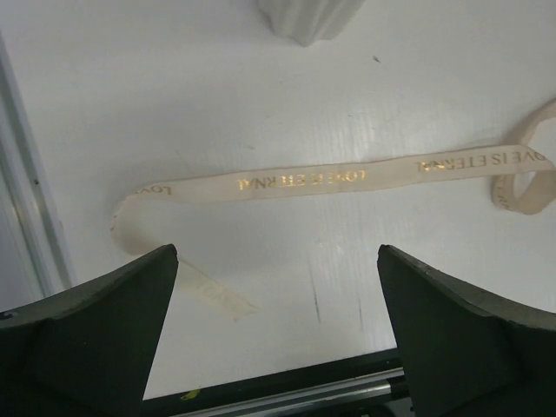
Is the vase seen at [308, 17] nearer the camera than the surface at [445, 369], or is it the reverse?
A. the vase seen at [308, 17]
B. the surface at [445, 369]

B

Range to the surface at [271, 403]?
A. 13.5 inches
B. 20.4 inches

A

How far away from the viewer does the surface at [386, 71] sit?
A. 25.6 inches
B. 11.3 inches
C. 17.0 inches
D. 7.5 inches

B

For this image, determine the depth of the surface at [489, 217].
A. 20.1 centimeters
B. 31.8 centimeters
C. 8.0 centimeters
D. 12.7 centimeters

B

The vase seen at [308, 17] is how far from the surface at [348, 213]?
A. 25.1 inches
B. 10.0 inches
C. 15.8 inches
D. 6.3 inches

D

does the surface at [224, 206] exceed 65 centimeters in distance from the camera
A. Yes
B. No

B

